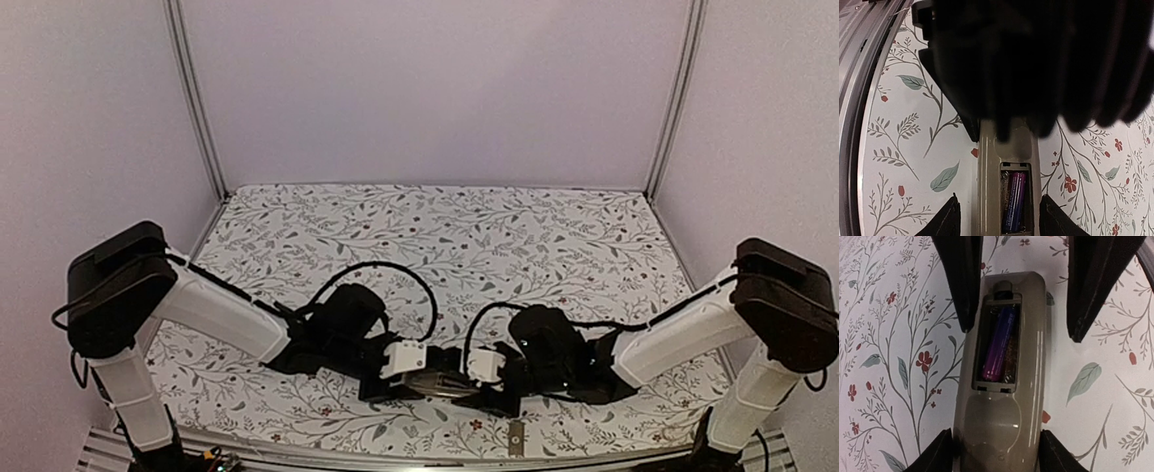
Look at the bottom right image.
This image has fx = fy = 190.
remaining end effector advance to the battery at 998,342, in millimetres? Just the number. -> 28
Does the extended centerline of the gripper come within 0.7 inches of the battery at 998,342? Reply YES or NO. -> NO
